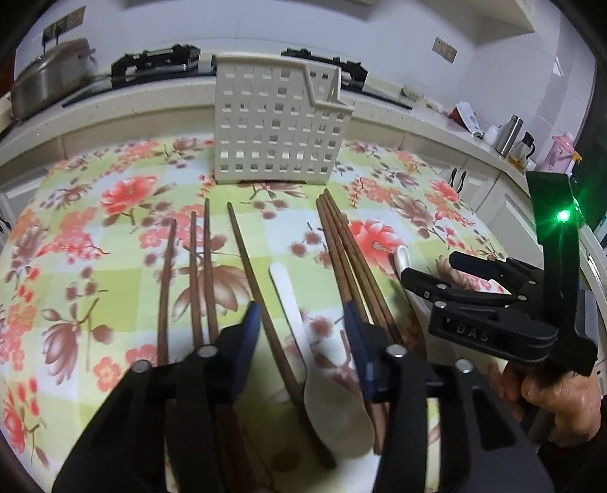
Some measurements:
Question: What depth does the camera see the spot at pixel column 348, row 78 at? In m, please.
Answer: 0.499 meters

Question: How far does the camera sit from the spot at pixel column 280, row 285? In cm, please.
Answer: 17.9 centimeters

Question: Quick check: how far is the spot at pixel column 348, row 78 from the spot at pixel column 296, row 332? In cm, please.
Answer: 63.7 centimeters

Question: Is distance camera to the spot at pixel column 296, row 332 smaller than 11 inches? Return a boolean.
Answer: True

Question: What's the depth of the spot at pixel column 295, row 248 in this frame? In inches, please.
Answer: 8.3 inches

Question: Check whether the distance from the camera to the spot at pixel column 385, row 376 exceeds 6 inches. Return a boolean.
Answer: False

